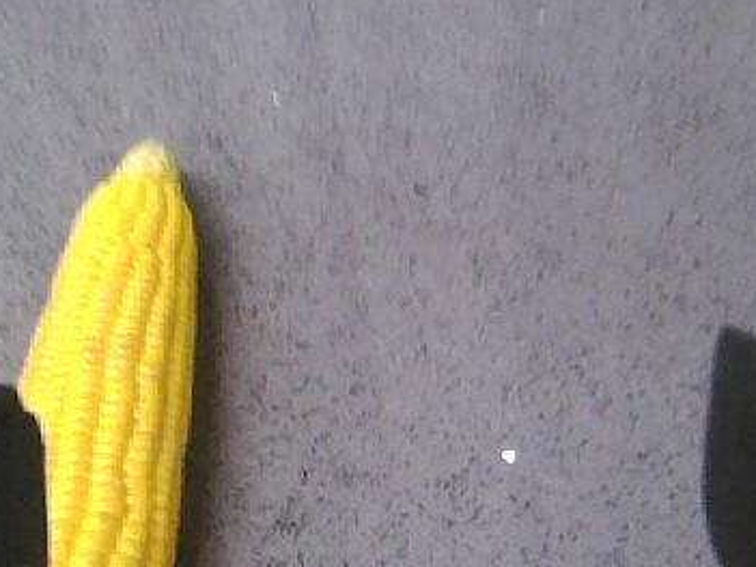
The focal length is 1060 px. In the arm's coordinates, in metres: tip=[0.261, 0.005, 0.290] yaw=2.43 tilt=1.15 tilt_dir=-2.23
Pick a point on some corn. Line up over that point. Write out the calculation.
Corn: at (106, 371)
Where the gripper would land: below the image
Gap right in the image ≈ -0.091 m
Gap up in the image ≈ 0.106 m
Image right, in the arm's axes = (cos(yaw), sin(yaw)) = (cos(2.43), sin(2.43)) = (-0.757, 0.653)
Image up, in the arm's axes = (-sin(yaw), cos(yaw)) = (-0.653, -0.757)
Move = gap right × image right + gap up × image up = -0.091 × (-0.757, 0.653) + 0.106 × (-0.653, -0.757) = (0.000, -0.140) m
Target = tip + move = (0.261, 0.005) + (0.000, -0.140) = (0.261, -0.135) m
Length of the move = √(0.000² + (-0.140)²) = 0.140 m
Lined up to begin with (within 0.02 m)? 0.140 ≥ 0.02, so no
